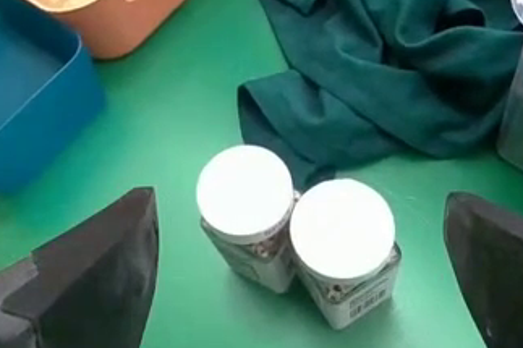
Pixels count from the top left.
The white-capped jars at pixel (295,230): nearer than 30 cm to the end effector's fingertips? yes
